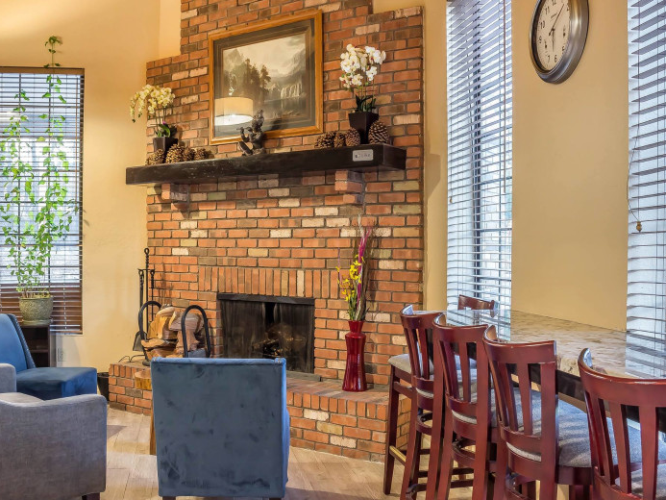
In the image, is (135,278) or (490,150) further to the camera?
(135,278)

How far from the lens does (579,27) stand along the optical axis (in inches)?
118

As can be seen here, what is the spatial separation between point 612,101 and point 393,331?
219cm

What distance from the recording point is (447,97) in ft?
14.6

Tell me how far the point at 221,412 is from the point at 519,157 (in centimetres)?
197

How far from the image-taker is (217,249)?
533 cm

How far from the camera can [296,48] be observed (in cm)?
493

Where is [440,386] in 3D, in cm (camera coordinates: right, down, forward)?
(44, 56, 283)

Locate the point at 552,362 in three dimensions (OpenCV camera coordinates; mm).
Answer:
(612, 313, 1937)

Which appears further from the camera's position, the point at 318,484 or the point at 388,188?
the point at 388,188

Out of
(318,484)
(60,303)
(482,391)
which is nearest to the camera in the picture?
(482,391)

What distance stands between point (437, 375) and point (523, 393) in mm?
819

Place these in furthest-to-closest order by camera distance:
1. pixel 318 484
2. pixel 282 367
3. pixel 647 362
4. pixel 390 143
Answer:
pixel 390 143, pixel 318 484, pixel 282 367, pixel 647 362

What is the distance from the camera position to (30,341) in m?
5.54

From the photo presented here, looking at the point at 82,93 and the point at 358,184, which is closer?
the point at 358,184

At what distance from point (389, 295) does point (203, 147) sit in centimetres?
197

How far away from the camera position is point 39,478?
9.88 ft

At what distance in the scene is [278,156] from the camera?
4.65m

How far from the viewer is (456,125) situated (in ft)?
14.5

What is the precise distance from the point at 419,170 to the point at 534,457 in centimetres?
271

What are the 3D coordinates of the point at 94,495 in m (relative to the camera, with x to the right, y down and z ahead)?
(-1.13, 1.16, 3.22)

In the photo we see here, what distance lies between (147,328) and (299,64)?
2.48 m

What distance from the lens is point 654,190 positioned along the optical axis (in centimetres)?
270
